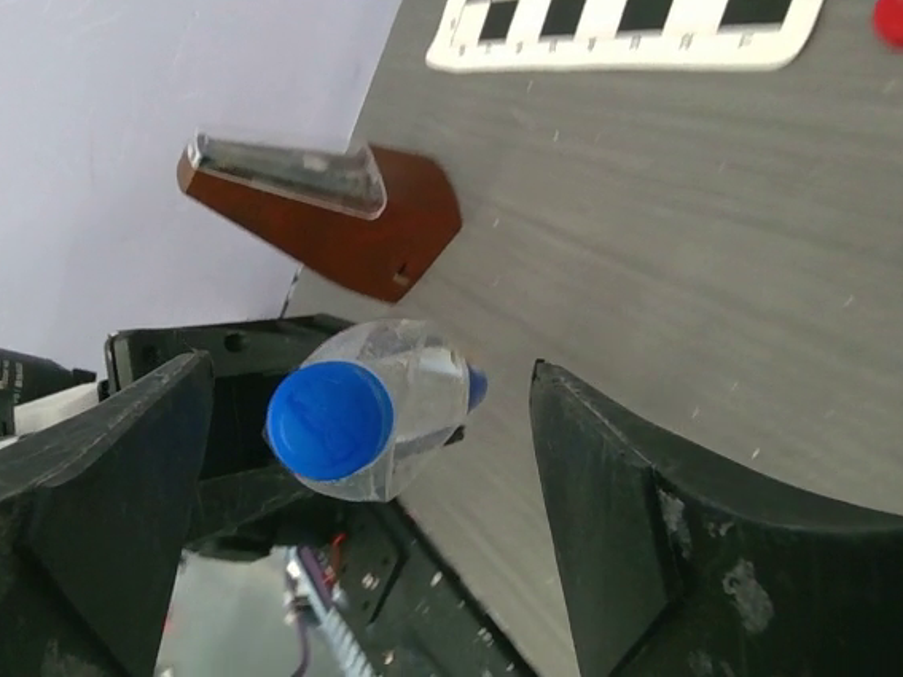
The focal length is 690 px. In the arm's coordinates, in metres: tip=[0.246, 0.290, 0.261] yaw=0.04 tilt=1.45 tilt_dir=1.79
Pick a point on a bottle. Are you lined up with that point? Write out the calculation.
Bottle: at (375, 402)
Going straight down, the gripper lands at: (860, 500)
Gap right in the picture ≈ -0.018 m
Gap up in the picture ≈ 0.002 m
Picture right, in the arm's axes = (cos(yaw), sin(yaw)) = (cos(0.04), sin(0.04)) = (0.999, 0.040)
Picture up, in the arm's axes = (-sin(yaw), cos(yaw)) = (-0.040, 0.999)
Move = gap right · picture right + gap up · picture up = -0.018 · (0.999, 0.040) + 0.002 · (-0.040, 0.999) = (-0.018, 0.001) m
New position = tip + move = (0.246, 0.290) + (-0.018, 0.001) = (0.228, 0.291) m
Length of the move = √((-0.018)² + 0.001²) = 0.018 m
Lined up (within 0.02 m)? 0.018 < 0.02, so yes
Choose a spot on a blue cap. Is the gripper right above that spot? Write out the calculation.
Blue cap: at (333, 414)
Going straight down, the gripper lands at: (860, 500)
Gap right in the picture ≈ -0.023 m
Gap up in the picture ≈ -0.002 m
Picture right, in the arm's axes = (cos(yaw), sin(yaw)) = (cos(0.04), sin(0.04)) = (0.999, 0.040)
Picture up, in the arm's axes = (-sin(yaw), cos(yaw)) = (-0.040, 0.999)
Move = gap right · picture right + gap up · picture up = -0.023 · (0.999, 0.040) + (-0.002) · (-0.040, 0.999) = (-0.023, -0.003) m
New position = tip + move = (0.246, 0.290) + (-0.023, -0.003) = (0.223, 0.287) m
Length of the move = √((-0.023)² + (-0.003)²) = 0.023 m
Lined up (within 0.02 m)? 0.023 ≥ 0.02, so no
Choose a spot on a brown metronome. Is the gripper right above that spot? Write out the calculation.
Brown metronome: at (355, 211)
Going straight down, the gripper lands at: (860, 500)
Gap right in the picture ≈ -0.232 m
Gap up in the picture ≈ 0.228 m
Picture right, in the arm's axes = (cos(yaw), sin(yaw)) = (cos(0.04), sin(0.04)) = (0.999, 0.040)
Picture up, in the arm's axes = (-sin(yaw), cos(yaw)) = (-0.040, 0.999)
Move = gap right · picture right + gap up · picture up = -0.232 · (0.999, 0.040) + 0.228 · (-0.040, 0.999) = (-0.241, 0.218) m
New position = tip + move = (0.246, 0.290) + (-0.241, 0.218) = (0.005, 0.508) m
Length of the move = √((-0.241)² + 0.218²) = 0.325 m
Lined up (within 0.02 m)? 0.325 ≥ 0.02, so no
